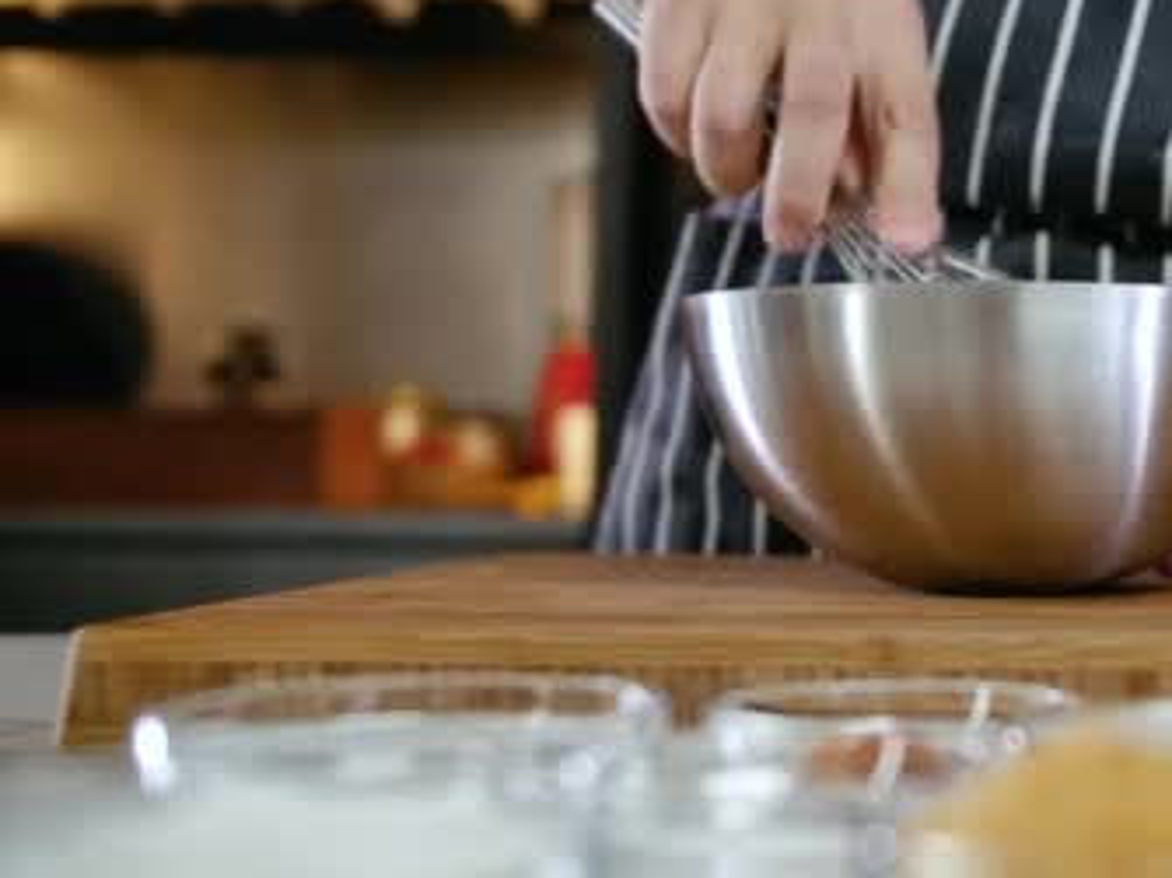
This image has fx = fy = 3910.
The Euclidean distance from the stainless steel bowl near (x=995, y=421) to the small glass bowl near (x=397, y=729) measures 29.5 cm.
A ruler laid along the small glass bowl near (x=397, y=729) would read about 12.6 cm.
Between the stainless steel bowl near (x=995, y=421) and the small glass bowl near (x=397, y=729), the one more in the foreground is the small glass bowl.
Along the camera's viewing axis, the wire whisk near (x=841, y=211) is 134.0 cm out.
